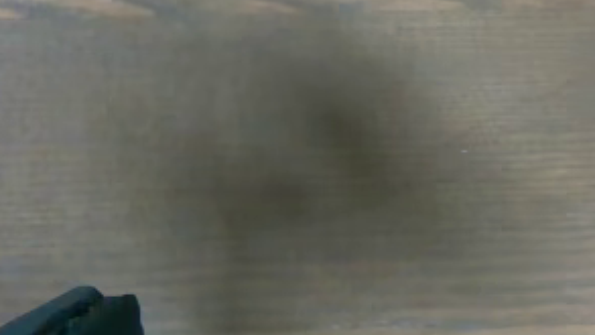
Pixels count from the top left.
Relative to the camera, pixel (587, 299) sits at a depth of 28.6 cm.
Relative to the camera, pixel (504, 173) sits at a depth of 30.9 cm.
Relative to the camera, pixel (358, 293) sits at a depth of 29.3 cm.
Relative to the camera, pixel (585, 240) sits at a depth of 29.6 cm.
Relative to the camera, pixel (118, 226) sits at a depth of 30.7 cm.
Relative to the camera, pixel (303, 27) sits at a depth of 34.2 cm.
